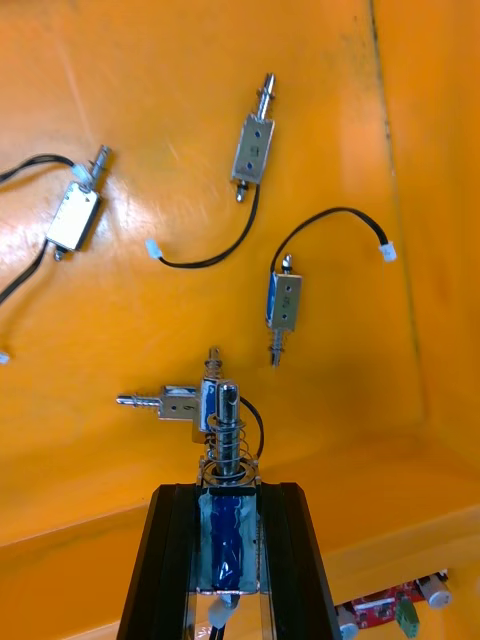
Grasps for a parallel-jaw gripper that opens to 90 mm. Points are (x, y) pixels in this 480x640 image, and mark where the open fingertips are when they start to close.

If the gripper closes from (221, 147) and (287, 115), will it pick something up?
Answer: No

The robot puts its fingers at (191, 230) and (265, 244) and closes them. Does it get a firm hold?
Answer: No

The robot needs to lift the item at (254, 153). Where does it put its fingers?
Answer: [[215, 131], [286, 149]]

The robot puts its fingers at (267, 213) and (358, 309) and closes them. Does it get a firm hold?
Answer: No

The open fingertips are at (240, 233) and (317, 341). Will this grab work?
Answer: Yes

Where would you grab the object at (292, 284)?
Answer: [[244, 303], [311, 304]]

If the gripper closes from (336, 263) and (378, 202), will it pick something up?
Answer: Yes

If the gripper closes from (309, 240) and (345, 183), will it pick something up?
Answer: No

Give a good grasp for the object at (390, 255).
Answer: [[331, 234], [387, 234]]

